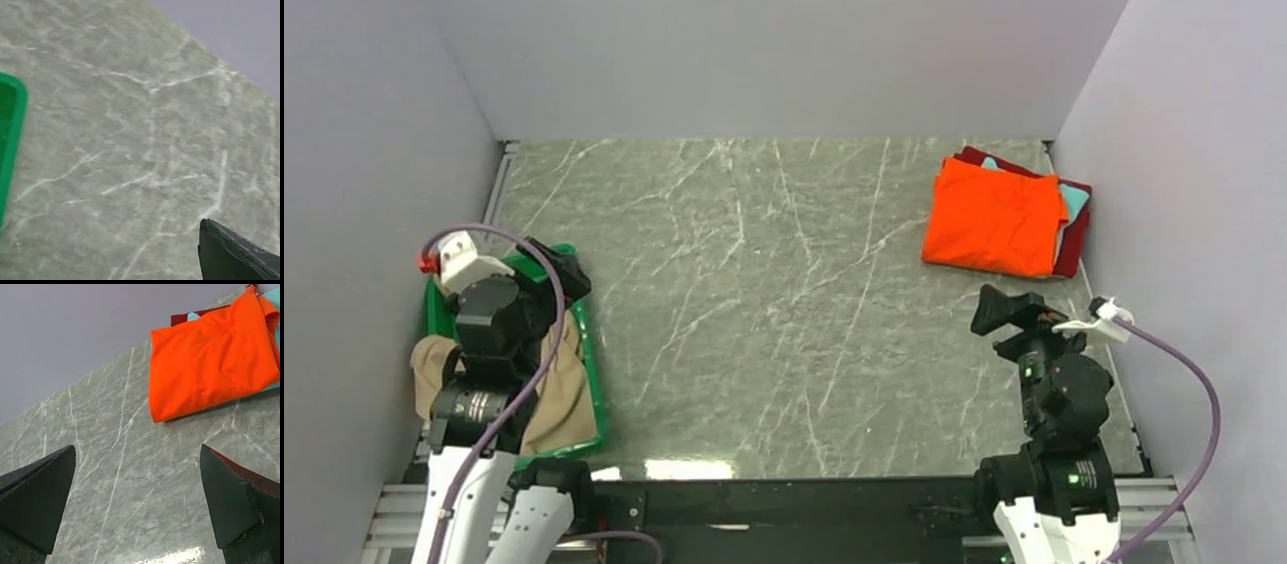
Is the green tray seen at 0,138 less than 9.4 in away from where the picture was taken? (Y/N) N
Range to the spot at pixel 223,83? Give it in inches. 25.5 in
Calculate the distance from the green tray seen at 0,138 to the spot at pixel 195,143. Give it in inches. 11.2 in
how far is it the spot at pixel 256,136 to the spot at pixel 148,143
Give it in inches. 8.6 in
